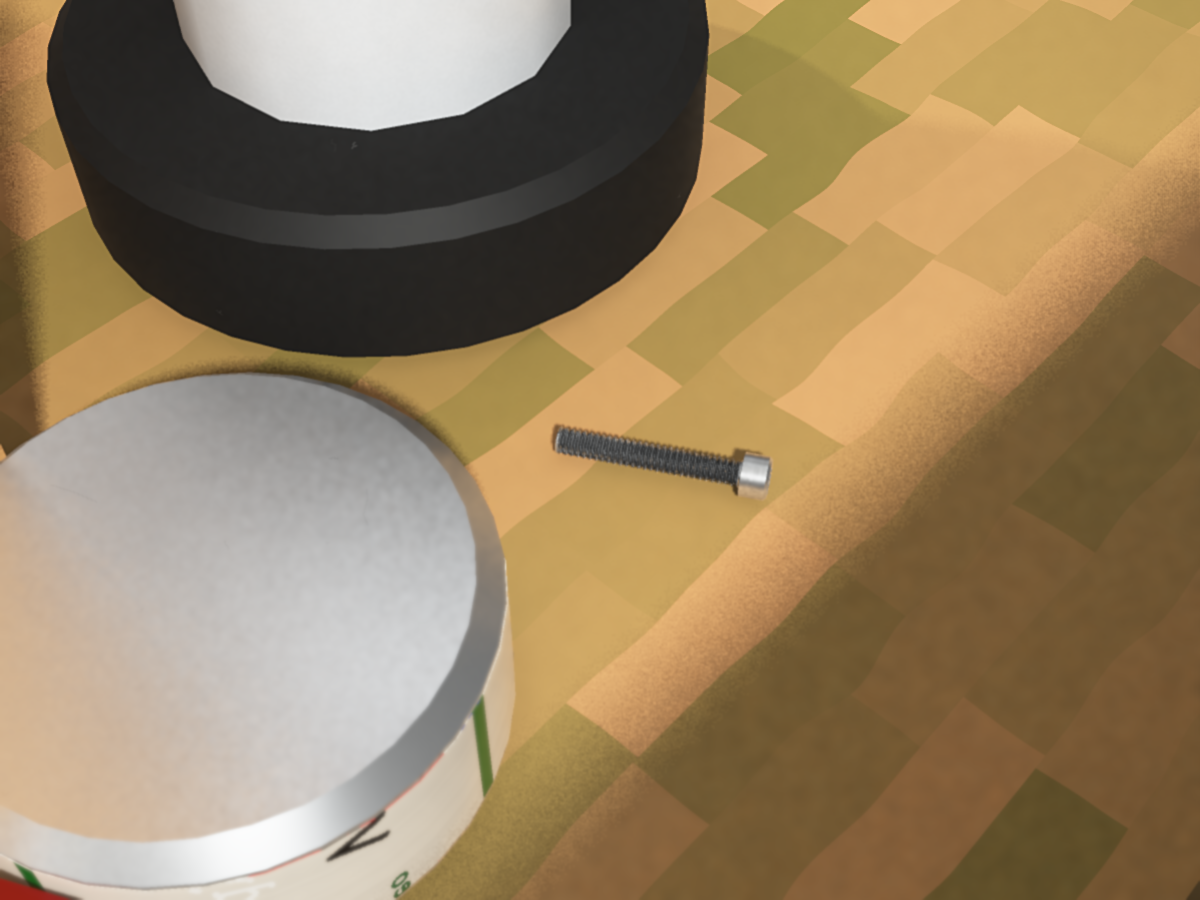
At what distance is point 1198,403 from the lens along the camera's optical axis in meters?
0.279

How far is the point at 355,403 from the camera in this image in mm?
233

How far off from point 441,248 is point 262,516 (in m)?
0.065

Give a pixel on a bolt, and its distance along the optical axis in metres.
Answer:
(670, 461), 0.264 metres

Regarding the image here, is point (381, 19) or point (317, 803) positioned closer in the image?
point (317, 803)

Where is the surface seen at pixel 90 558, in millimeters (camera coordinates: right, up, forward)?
(-71, -15, 215)

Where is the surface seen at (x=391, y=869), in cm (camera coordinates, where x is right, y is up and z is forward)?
(-2.8, -5.7, 20.8)

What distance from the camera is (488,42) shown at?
270 millimetres

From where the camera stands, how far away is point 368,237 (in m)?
0.260

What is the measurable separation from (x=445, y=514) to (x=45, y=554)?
0.184 ft

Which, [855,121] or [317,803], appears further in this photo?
[855,121]

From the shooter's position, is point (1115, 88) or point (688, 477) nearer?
point (688, 477)

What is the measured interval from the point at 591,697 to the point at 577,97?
4.32 inches

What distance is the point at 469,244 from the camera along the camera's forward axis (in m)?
0.264

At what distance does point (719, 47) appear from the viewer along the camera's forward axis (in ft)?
1.135

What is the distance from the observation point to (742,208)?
0.312m

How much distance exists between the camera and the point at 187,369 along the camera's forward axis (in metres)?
0.284
